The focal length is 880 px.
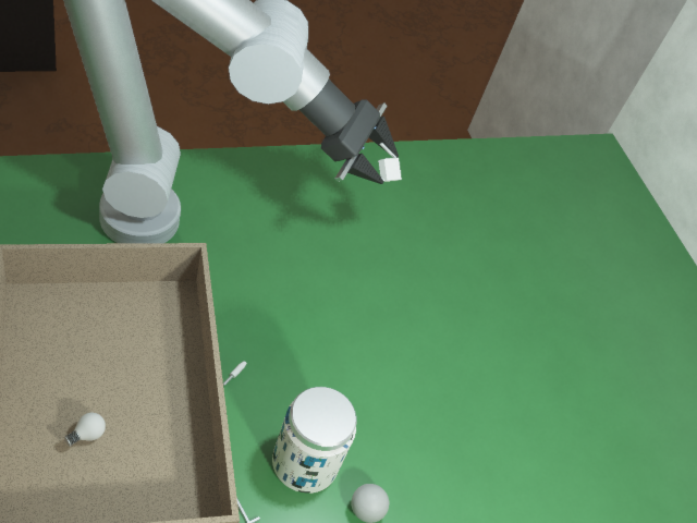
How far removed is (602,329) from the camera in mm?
1302

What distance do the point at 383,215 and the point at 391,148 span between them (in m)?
0.230

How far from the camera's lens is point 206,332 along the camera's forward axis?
3.605 feet

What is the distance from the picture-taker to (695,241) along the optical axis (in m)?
1.434

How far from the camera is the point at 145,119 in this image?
1075 mm

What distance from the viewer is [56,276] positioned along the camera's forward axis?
3.693 feet

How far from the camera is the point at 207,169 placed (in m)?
1.331

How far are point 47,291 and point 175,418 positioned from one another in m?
0.249

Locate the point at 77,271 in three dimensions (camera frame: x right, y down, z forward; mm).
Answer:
(-353, 13, 1127)

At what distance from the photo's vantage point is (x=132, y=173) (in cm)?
110.4

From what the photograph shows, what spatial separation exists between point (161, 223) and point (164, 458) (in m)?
0.337

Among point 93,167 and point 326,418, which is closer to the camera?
point 326,418

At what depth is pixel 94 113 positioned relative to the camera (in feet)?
7.433

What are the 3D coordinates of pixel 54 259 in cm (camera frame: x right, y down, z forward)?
(-37.3, -0.2, 110.0)

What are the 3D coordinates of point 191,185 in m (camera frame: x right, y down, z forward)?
(-0.236, -0.113, 1.303)

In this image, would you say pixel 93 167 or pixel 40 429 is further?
pixel 93 167

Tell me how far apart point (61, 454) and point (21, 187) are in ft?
1.396

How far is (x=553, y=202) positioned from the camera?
57.34 inches

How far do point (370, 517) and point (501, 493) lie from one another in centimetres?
18.8

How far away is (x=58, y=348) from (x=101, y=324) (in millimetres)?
64
